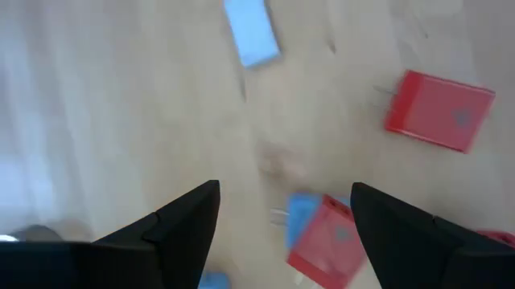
How much left-right adjustment before the fingers are lined up with the red block at x=438, y=110? Give it in centimeters. right: 11
Would you say the end effector should go up or down, in its camera view, to point directly at the pale blue block at x=251, y=32? up
Looking at this frame, should the TCP go left to align with the pale blue block at x=251, y=32? Yes.
In the end effector's frame, what's the up/down move from the current aim to the red block at x=438, y=110? Give it in centimeters. up: 2
Quick check: fingertips to the red block at x=438, y=110, along the approach axis, how far? Give it in centimeters. Just the number. 8
